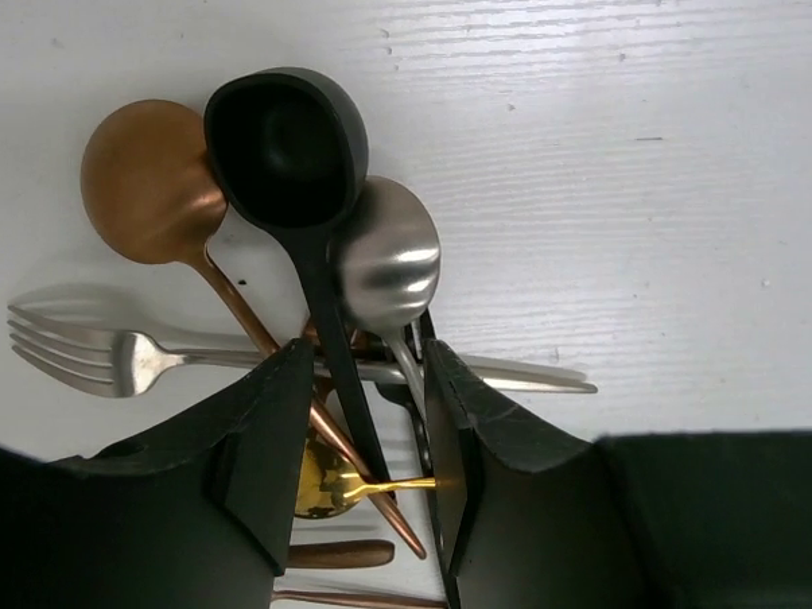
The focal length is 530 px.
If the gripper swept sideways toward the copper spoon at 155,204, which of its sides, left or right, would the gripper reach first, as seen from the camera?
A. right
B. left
A

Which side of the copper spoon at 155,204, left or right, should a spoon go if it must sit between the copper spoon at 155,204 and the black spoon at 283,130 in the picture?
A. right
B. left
A

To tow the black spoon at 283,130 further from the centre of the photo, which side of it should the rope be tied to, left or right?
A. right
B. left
B

